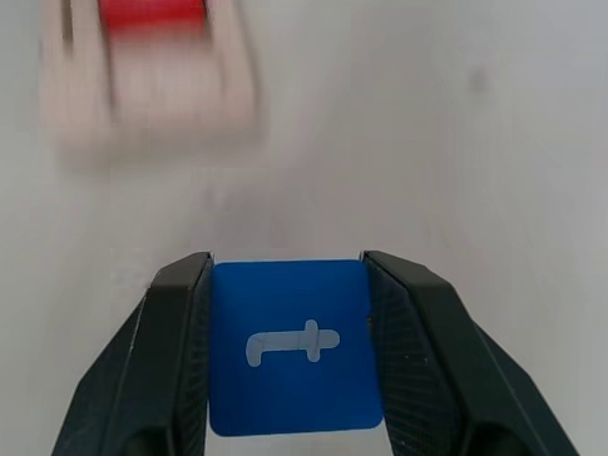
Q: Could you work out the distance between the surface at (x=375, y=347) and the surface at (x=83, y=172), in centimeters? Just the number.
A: 8.7
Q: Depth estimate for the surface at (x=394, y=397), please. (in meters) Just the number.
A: 0.083
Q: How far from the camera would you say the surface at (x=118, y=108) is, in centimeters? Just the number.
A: 13.1
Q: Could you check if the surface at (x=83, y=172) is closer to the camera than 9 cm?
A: nope
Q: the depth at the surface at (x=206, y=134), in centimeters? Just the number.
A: 13.5
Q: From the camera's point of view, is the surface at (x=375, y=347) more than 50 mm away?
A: yep
